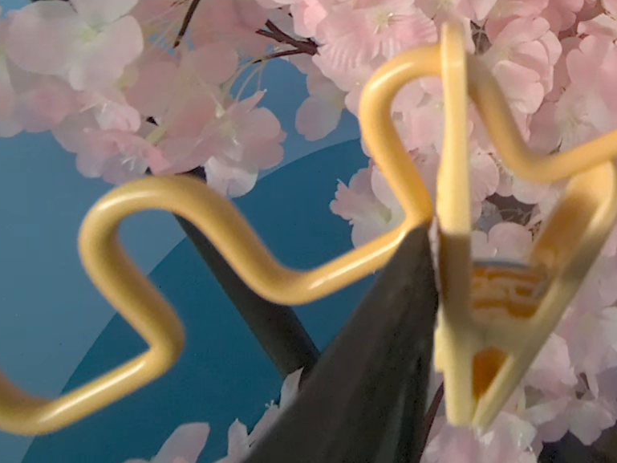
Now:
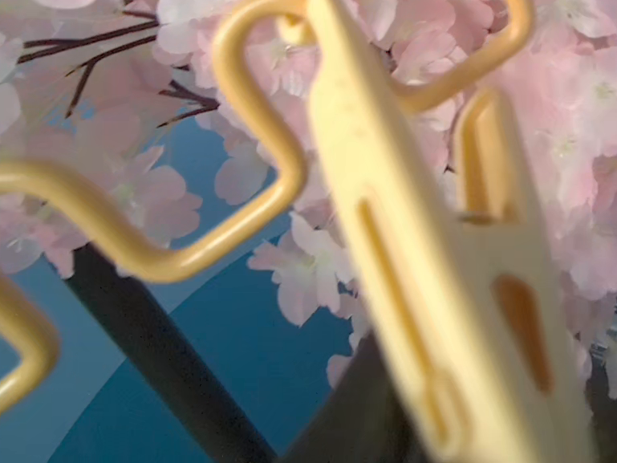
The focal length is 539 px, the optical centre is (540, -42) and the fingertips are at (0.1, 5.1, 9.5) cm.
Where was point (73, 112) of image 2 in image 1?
[180, 42]
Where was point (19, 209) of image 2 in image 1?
[133, 130]
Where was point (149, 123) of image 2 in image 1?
[245, 59]
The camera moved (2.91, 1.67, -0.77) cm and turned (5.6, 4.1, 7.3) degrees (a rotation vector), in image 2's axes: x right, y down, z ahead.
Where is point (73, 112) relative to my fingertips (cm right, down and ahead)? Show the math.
Match in image 1: (180, 42)
Lens distortion: small
With the camera's turn undone = (180, 42) rotated by (-5.6, -4.1, -7.3) degrees = (130, 155)
Parallax in x = 130 - 73 = 57 px
Pixels from centre = 130 - 540 = -410 px
Depth = (focal length * move right - pixels from centre * move ahead) / parallax = (539 * 2.91 - (-410) * (-0.77)) / 57 = (1568.49 - 315.7) / 57 = 1252.79 / 57 = 22.0 cm
Right of the camera ~ -19.2 cm
Down from the camera ~ 5.9 cm
From the fingertips = (right, down, depth) - fingertips = (-19.2, 5.9, 22.0) - (0.1, 5.1, 9.5) = (-19.3, 0.8, 12.5) cm
Between the fingers? no
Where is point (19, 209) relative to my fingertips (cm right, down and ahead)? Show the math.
Match in image 1: (133, 130)
Lens distortion: small
With the camera's turn undone = (133, 130) rotated by (-5.6, -4.1, -7.3) degrees = (81, 262)
Parallax in x = 81 - 19 = 62 px
Pixels from centre = 81 - 540 = -459 px
Depth = (focal length * move right - pixels from centre * move ahead) / parallax = (539 * 2.91 - (-459) * (-0.77)) / 62 = (1568.49 - 353.43) / 62 = 1215.06 / 62 = 19.6 cm
Right of the camera ~ -19.0 cm
Down from the camera ~ 8.6 cm
From the fingertips = (right, down, depth) - fingertips = (-19.0, 8.6, 19.6) - (0.1, 5.1, 9.5) = (-19.1, 3.5, 10.1) cm
Between the fingers? no
